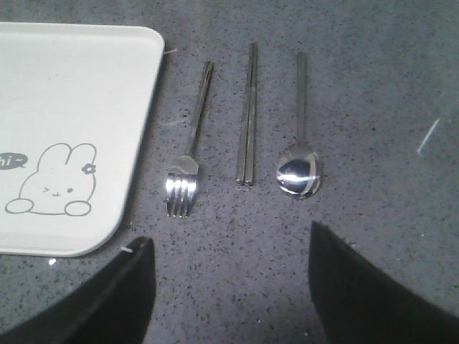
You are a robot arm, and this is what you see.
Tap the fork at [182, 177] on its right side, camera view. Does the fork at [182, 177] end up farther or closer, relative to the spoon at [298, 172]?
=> farther
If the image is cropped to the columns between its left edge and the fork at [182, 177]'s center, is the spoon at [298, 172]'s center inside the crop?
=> no
